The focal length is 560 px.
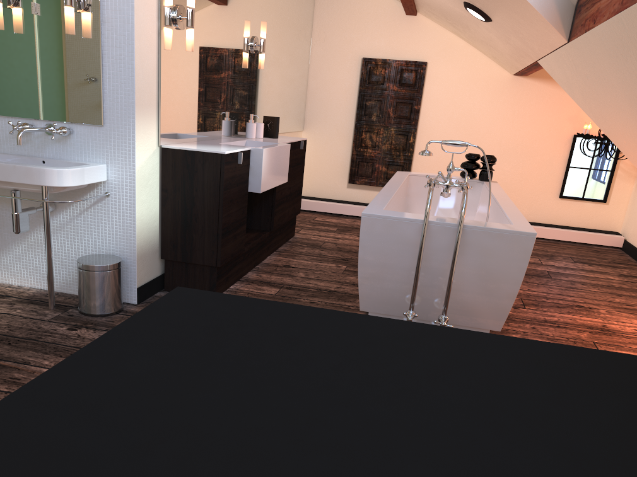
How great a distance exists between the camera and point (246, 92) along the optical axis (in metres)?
4.22

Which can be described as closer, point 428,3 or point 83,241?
point 83,241

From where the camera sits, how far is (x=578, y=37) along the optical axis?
113 inches

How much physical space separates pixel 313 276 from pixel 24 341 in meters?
1.84

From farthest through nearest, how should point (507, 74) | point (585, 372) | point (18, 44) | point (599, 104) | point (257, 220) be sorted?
1. point (507, 74)
2. point (257, 220)
3. point (599, 104)
4. point (18, 44)
5. point (585, 372)

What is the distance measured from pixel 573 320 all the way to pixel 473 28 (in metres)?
2.57

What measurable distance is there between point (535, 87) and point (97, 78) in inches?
169

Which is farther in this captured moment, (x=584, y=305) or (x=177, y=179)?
(x=584, y=305)

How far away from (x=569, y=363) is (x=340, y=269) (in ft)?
10.4

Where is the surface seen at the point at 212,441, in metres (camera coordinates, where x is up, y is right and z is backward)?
(-0.22, -0.12, -0.60)

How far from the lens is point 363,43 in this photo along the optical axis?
19.0ft

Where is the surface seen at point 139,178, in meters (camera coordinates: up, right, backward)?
(0.31, -0.92, -2.88)

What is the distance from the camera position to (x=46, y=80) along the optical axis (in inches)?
111

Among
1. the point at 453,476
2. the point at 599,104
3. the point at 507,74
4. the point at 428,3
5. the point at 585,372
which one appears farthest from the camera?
the point at 507,74

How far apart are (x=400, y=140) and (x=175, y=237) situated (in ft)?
10.9

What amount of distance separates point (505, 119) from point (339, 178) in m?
1.80

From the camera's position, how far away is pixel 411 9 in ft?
17.5

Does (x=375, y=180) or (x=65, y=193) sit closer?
(x=65, y=193)

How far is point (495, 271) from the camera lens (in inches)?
104

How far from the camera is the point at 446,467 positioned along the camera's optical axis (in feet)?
1.94

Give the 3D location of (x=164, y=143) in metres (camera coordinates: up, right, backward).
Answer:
(0.52, -0.84, -3.08)

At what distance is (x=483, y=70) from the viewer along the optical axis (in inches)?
221

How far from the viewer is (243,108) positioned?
13.8ft
